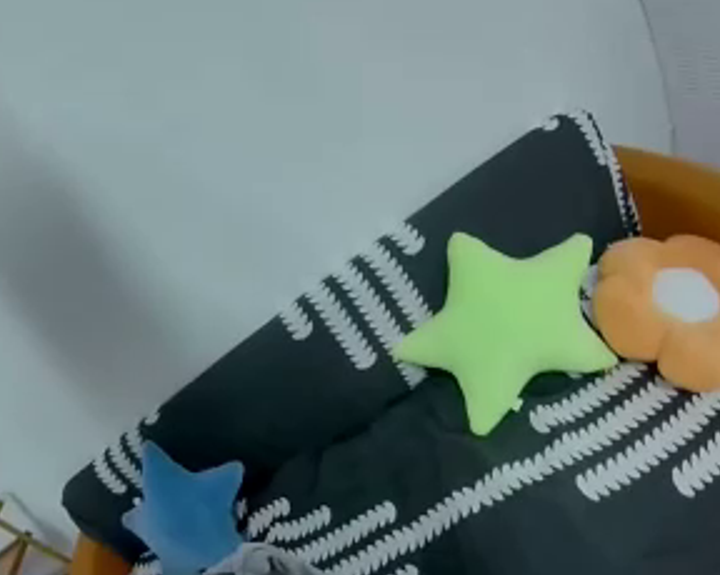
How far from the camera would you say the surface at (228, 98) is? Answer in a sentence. The surface at (228, 98) sits about 23.3 in away.
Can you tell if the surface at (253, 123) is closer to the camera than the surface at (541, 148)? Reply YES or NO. YES
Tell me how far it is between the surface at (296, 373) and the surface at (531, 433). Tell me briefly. Roughly 17.3 in.
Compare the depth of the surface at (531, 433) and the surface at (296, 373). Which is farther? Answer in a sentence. It would be the surface at (296, 373).
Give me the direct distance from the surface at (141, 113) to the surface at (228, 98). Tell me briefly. 5.7 in
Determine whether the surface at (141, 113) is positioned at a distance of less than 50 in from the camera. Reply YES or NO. YES
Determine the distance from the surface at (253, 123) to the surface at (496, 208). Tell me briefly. Around 18.3 in, point to point.
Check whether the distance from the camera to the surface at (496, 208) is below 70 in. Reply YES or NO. YES
